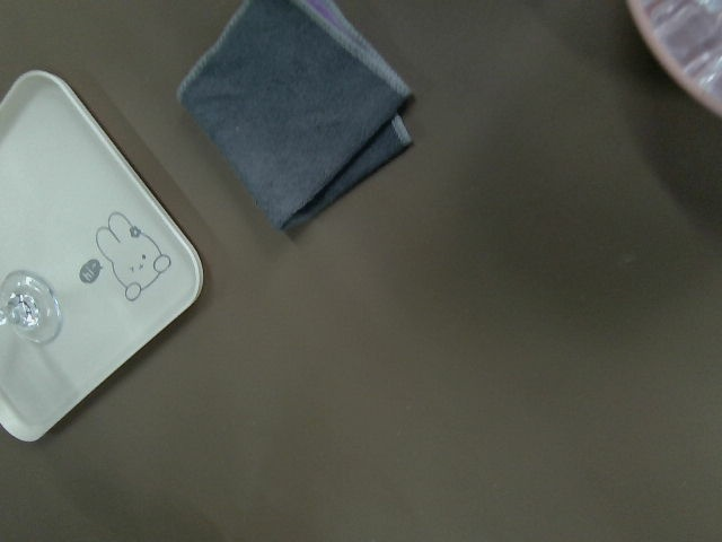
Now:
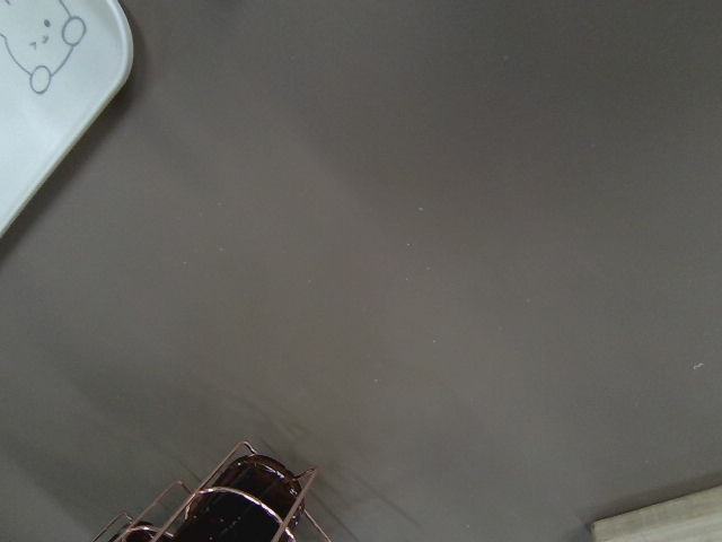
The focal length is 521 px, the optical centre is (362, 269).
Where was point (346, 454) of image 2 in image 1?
out of view
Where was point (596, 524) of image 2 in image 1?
out of view
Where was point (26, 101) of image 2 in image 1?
[120, 304]
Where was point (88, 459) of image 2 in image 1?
out of view
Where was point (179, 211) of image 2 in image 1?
[225, 392]
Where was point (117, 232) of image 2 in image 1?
[175, 403]
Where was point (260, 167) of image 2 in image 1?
[289, 366]
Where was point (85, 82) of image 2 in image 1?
[165, 297]
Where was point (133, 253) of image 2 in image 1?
[186, 420]
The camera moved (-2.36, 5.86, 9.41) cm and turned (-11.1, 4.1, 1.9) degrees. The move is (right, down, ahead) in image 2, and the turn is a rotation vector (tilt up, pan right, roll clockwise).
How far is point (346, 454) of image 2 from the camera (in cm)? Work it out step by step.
In image 1: out of view, so can't triangulate
Depth by eye ≈ 39.4 cm
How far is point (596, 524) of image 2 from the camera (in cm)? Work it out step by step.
In image 1: out of view, so can't triangulate
Depth by eye ≈ 35.5 cm
